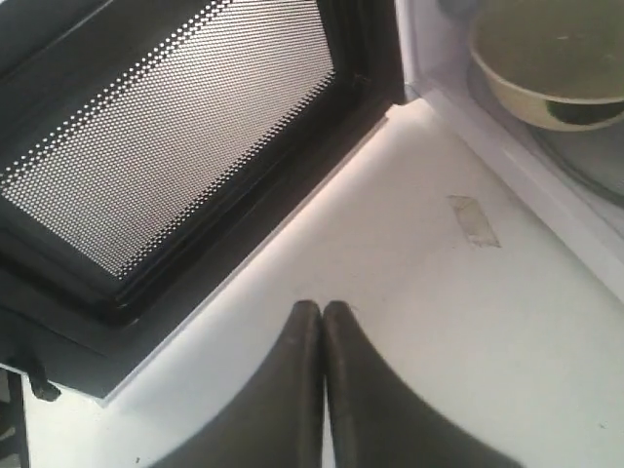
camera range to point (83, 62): 25.1 cm
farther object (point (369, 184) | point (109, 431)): point (369, 184)
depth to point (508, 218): 36.3 cm
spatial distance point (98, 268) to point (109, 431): 11.0 cm
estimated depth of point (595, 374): 29.3 cm
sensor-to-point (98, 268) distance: 33.7 cm
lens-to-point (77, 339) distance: 31.7 cm
